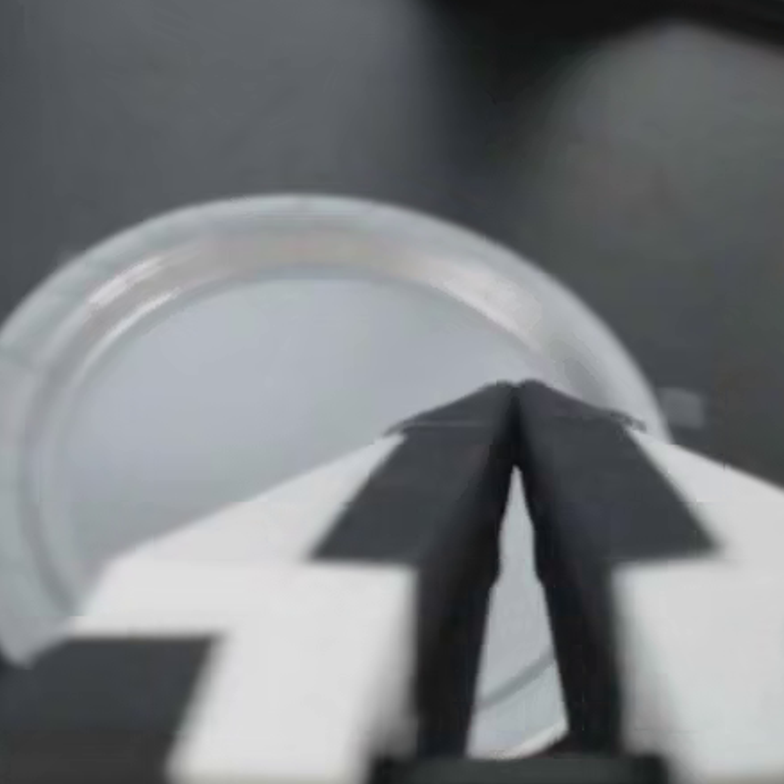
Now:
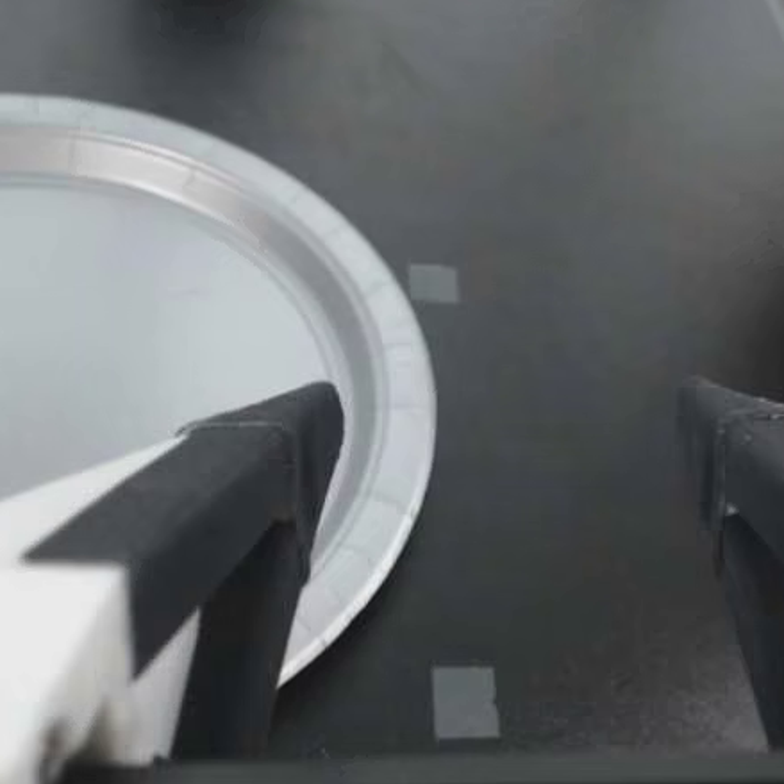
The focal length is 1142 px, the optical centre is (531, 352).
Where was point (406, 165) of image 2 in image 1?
[667, 291]
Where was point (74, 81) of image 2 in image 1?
[394, 187]
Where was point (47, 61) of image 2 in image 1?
[374, 167]
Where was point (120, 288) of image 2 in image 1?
[425, 378]
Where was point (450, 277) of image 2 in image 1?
[698, 402]
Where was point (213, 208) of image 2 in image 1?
[504, 315]
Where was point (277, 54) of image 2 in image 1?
[563, 177]
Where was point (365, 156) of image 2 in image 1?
[632, 279]
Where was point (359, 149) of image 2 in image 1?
[628, 272]
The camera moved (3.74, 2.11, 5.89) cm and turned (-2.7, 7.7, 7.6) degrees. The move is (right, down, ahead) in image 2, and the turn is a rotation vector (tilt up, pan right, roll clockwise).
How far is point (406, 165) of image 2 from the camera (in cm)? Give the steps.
In image 1: (667, 291)
Lens distortion: small
Corrected for the turn = (667, 291) rotated by (2.7, -7.7, -7.6) degrees = (501, 230)
Disparity in x = 501 − 406 = 95 px
Pixels from centre = 501 − 531 = -30 px
Depth = (focal length × move right − pixels from centre × move ahead) / disparity = (1142 × 3.74 − (-30) × 5.89) / 95 = (4271.08 − (-176.7)) / 95 = 4447.78 / 95 = 46.8 cm
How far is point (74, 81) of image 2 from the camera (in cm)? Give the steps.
In image 1: (394, 187)
Lens distortion: small
Corrected for the turn = (394, 187) rotated by (2.7, -7.7, -7.6) degrees = (208, 157)
Disparity in x = 208 − 74 = 134 px
Pixels from centre = 208 − 531 = -323 px
Depth = (focal length × move right − pixels from centre × move ahead) / disparity = (1142 × 3.74 − (-323) × 5.89) / 134 = (4271.08 − (-1902.47)) / 134 = 6173.55 / 134 = 46.1 cm
